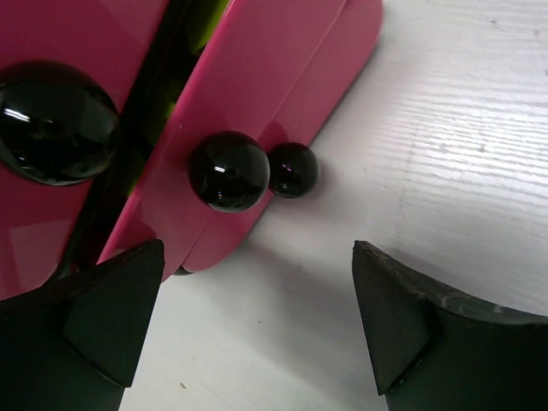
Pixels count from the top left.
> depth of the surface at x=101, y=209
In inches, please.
5.3 inches.
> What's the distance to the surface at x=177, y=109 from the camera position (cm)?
12.0 centimeters.
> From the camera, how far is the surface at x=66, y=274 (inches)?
5.6 inches.
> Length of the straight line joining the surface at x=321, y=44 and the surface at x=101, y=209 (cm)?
11.6 centimeters.
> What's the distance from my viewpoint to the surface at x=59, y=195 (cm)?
11.4 centimeters.
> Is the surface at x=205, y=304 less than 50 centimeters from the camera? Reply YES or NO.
YES.
